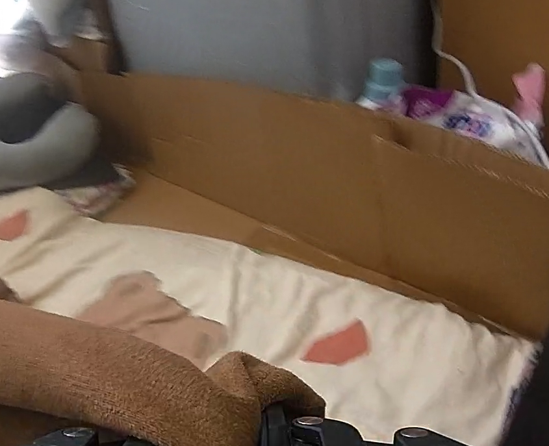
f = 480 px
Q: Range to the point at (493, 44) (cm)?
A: Estimated at 64.5 centimetres.
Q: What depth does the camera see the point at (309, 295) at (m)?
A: Estimated at 0.578 metres.
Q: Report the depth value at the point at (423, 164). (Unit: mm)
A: The depth is 456 millimetres.
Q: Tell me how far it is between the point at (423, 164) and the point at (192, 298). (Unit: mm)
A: It's about 321 millimetres.
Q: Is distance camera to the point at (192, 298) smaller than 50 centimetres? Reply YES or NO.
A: NO
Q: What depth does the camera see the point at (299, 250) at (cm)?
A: 68.0 centimetres from the camera.
